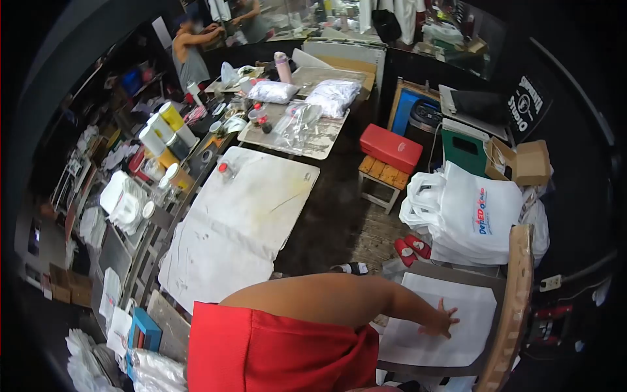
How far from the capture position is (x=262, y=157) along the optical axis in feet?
3.223

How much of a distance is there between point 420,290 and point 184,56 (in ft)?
7.473

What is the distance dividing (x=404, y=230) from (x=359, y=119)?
98.4 cm

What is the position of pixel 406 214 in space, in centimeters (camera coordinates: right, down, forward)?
(34.8, 8.8, 70.7)

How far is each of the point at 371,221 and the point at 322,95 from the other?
996 millimetres

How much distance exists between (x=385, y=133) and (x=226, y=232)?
43.52 inches

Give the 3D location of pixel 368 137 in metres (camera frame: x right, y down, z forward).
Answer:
(0.348, -0.349, 1.239)

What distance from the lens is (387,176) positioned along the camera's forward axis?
1205mm

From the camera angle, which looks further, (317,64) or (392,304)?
(317,64)

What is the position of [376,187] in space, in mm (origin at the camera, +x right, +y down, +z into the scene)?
(527, -37, 1673)

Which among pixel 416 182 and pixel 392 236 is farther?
pixel 392 236

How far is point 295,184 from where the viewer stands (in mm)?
877

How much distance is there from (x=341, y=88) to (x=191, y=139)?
98.2 cm

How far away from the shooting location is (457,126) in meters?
0.925

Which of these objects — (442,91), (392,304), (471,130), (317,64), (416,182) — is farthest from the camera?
(317,64)

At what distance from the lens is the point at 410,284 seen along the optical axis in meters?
0.523

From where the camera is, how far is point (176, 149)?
3.316 ft

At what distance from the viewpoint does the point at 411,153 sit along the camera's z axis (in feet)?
3.730

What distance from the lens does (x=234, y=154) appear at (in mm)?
1025

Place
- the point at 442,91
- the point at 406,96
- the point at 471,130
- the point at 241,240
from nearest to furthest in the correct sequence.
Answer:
1. the point at 241,240
2. the point at 471,130
3. the point at 442,91
4. the point at 406,96

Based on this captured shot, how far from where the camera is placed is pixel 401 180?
1.163 m

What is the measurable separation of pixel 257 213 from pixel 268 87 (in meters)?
0.767
